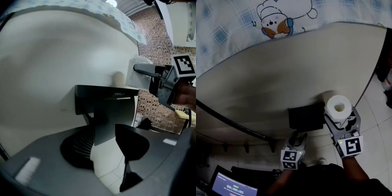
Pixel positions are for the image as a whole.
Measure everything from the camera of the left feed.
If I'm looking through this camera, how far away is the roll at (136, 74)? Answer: 162 mm
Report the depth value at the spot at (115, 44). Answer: 212 mm
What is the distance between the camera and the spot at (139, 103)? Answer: 1876 mm
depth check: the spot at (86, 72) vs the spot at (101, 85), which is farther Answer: the spot at (101, 85)
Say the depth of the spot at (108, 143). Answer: 281 mm
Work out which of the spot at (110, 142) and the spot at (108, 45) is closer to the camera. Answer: the spot at (108, 45)
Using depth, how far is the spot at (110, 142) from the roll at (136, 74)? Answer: 368 mm
